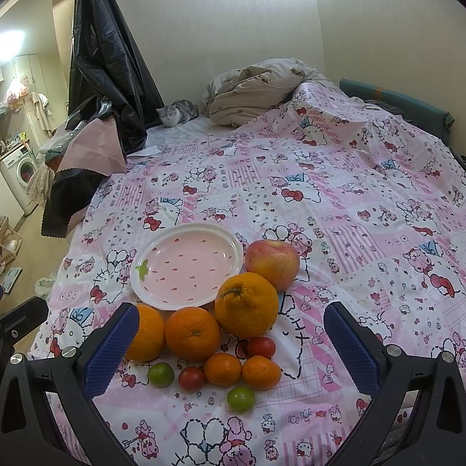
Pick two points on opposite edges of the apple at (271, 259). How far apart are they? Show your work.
Real size ≈ 8.1 cm
Edge pixels: (249, 245), (295, 275)
Apparent size = √((295 − 249)² + (275 − 245)²) = 55 px
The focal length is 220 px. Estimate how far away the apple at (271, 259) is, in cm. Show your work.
Depth = focal length × real size / apparent size = 220 × 8.1 / 55 = 32.4 cm
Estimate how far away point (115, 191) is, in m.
0.604
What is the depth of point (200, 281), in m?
0.365
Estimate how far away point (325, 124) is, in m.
0.652
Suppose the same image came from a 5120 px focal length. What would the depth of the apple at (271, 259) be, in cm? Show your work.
Depth = focal length × real size / apparent size = 5120 × 8.1 / 55 = 754.0 cm
